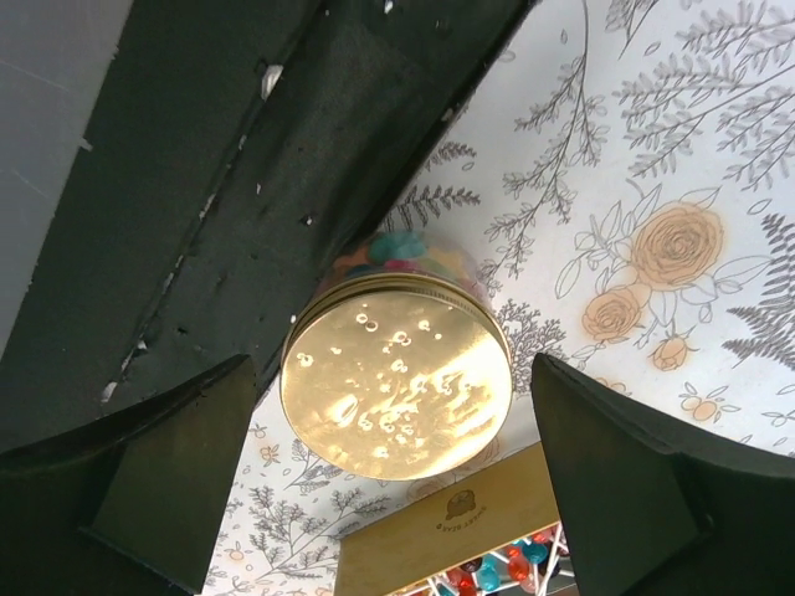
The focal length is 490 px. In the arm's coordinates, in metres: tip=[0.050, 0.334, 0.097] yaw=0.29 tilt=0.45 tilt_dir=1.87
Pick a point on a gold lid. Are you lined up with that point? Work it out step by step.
Gold lid: pixel (395, 363)
Spot straight below the gripper: (394, 342)
Error right in the picture: about 0.000 m
Error up in the picture: about -0.009 m
Picture right, in the arm's axes = (cos(yaw), sin(yaw)) = (cos(0.29), sin(0.29)) = (0.958, 0.286)
Picture up, in the arm's axes = (-sin(yaw), cos(yaw)) = (-0.286, 0.958)
Move = error right * picture right + error up * picture up = 0.000 * (0.958, 0.286) + (-0.009) * (-0.286, 0.958) = (0.003, -0.009) m
Goal = tip + move = (0.050, 0.334) + (0.003, -0.009) = (0.053, 0.325) m
Distance to move = sqrt(0.003^2 + (-0.009)^2) = 0.009 m
Lined up (within 0.02 m)? 0.009 < 0.02, so yes
